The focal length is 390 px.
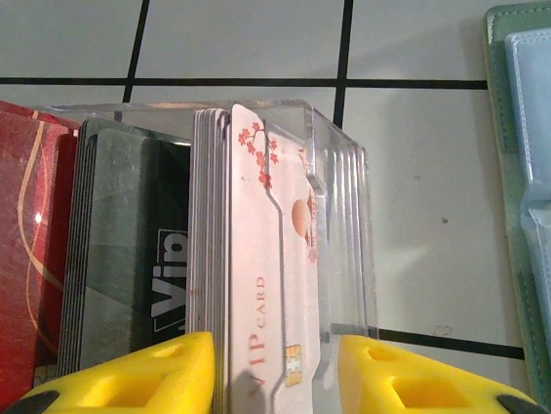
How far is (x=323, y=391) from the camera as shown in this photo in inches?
4.43

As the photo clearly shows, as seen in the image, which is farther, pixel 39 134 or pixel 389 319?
pixel 389 319

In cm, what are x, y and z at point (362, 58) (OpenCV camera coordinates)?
(3.7, -6.3, 16.5)

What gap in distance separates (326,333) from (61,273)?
7.9 centimetres

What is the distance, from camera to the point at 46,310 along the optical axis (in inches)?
4.09

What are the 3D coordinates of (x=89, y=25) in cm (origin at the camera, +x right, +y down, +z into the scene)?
(-9.5, -9.3, 19.6)

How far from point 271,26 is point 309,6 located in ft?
0.06

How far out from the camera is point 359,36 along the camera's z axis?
0.548 ft

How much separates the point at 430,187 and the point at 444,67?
5.1 cm

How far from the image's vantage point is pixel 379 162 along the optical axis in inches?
6.08

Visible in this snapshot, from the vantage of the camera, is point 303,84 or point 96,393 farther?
point 303,84

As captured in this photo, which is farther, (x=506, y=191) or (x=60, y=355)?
(x=506, y=191)

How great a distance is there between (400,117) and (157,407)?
5.38 inches

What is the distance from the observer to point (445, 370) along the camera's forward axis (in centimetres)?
7.1

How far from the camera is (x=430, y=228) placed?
0.478 ft

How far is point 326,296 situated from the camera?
0.403 ft

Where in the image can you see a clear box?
(345, 222)

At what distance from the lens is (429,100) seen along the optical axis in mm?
156
